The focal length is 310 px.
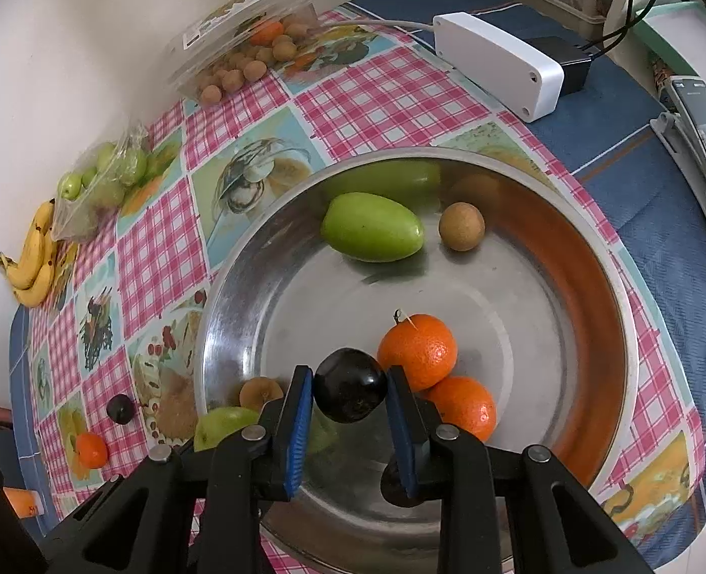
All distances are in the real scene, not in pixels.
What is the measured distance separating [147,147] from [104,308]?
20.0cm

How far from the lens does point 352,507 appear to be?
0.14 meters

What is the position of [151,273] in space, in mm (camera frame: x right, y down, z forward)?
(-182, -13, 237)

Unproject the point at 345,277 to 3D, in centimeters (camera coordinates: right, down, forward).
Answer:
(-0.4, -0.6, 17.9)

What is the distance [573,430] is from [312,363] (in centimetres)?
14.9

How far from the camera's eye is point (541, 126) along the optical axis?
16.9 centimetres

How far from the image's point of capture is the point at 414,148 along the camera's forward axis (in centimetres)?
15.4

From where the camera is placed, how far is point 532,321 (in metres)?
0.14

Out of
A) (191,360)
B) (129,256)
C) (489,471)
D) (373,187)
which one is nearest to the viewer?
(489,471)

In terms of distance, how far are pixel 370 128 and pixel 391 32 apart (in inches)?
5.87

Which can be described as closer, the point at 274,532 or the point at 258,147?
the point at 274,532

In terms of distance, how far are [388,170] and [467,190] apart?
0.04 m

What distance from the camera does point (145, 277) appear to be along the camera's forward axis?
0.785 feet

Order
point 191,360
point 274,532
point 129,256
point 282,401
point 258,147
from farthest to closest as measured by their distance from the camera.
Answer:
1. point 129,256
2. point 258,147
3. point 191,360
4. point 274,532
5. point 282,401

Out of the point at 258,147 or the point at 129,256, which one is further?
the point at 129,256

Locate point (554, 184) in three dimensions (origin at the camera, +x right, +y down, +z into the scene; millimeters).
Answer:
(126, -65, 157)

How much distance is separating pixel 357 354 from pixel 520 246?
0.11 m

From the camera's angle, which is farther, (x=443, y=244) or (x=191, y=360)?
(x=191, y=360)

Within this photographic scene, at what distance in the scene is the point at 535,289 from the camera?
143mm

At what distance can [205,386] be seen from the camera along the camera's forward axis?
0.506ft

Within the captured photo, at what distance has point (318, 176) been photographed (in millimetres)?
166

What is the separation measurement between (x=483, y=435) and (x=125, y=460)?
0.982ft

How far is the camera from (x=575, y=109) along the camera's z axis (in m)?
0.16
